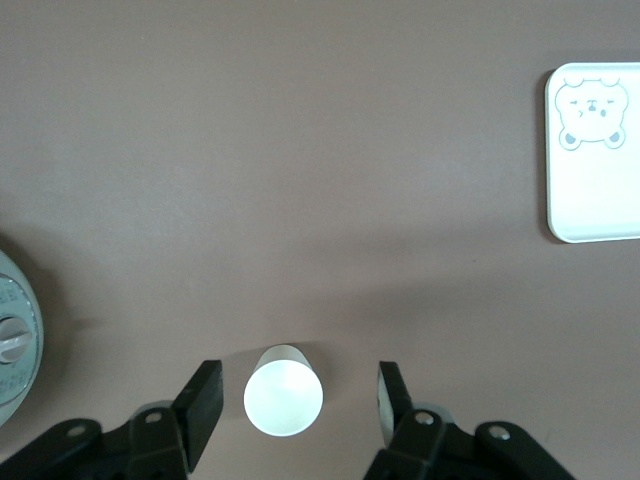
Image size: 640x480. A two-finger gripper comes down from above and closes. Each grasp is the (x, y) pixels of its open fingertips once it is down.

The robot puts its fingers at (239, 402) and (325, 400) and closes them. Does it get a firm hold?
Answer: Yes

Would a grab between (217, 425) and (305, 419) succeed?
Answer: No

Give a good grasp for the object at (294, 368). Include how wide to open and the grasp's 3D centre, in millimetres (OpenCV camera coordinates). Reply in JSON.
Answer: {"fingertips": [[239, 389], [326, 381]], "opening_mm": 90, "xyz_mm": [-41, 146, 398]}

